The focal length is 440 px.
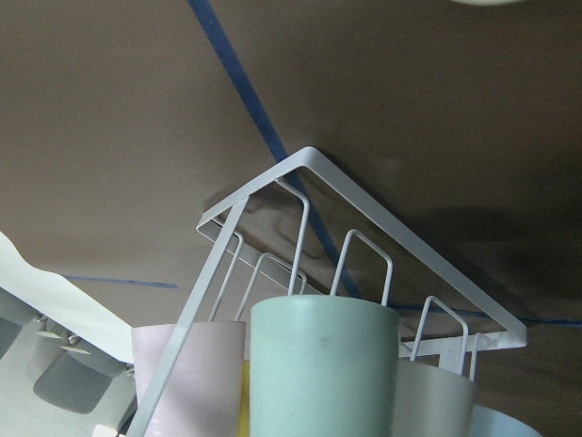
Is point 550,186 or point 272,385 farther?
point 550,186

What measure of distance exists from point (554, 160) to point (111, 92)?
0.778 feet

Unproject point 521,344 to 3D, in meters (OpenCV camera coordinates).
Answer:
(0.169, 0.092, 0.320)

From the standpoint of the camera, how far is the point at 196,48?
0.212m

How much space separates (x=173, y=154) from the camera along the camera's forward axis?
0.933 ft

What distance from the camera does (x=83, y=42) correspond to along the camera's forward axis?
229 millimetres

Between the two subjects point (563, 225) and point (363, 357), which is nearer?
point (363, 357)

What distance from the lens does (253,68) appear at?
0.692ft

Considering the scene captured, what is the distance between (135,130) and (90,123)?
0.033 metres

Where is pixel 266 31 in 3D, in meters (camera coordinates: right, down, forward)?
(-0.011, -0.083, 0.193)

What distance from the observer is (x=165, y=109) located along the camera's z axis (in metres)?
0.252

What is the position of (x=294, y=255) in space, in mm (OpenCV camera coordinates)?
(3, 29, 343)

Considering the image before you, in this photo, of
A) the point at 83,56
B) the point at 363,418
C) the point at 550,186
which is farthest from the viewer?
the point at 83,56

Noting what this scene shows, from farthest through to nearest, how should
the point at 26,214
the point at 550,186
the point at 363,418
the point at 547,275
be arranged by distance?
the point at 26,214 → the point at 547,275 → the point at 550,186 → the point at 363,418

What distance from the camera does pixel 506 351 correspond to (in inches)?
14.48

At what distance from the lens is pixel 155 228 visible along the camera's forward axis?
14.72 inches

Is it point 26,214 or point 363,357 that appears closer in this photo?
point 363,357

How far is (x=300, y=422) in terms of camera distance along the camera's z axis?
0.574 ft

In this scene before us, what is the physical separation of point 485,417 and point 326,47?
0.735ft

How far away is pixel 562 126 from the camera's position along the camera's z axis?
7.41 inches

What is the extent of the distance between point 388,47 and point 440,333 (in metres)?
0.274

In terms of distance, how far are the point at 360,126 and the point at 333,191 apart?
0.056 metres

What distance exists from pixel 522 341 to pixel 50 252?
18.73 inches
